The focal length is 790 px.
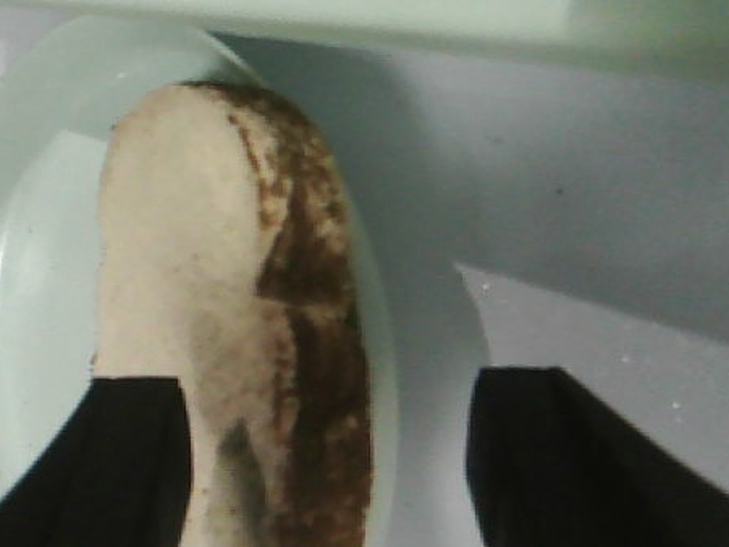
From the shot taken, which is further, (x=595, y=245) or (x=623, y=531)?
(x=595, y=245)

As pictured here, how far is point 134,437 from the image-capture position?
94 millimetres

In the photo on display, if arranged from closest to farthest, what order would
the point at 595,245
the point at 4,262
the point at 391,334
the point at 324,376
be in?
the point at 324,376 < the point at 595,245 < the point at 391,334 < the point at 4,262

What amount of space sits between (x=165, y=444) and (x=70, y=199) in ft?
0.550

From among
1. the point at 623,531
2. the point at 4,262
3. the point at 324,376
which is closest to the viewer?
the point at 623,531

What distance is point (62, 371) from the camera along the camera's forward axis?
248mm

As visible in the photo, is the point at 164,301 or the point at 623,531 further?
the point at 164,301

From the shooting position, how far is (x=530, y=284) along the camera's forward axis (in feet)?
0.503

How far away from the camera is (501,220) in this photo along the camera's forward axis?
156mm

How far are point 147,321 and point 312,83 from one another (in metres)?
0.067

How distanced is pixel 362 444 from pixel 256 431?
17 mm

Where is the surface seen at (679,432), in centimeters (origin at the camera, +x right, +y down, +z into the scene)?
(5.2, 2.6, 13.9)

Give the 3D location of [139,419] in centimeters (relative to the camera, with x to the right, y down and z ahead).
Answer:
(-2.8, 1.8, 9.8)

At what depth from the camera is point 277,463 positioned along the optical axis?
0.121 metres

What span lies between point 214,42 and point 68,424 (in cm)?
10.0

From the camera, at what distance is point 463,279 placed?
162 mm

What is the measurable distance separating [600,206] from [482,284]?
2.8 cm

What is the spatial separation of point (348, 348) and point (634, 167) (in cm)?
5.9

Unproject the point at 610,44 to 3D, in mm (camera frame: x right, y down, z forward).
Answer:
(26, -24, 84)

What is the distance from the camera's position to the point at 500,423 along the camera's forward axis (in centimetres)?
10.1

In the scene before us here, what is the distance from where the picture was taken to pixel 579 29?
86mm

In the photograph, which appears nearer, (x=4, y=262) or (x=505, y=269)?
(x=505, y=269)

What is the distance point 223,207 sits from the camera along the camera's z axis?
0.441 feet
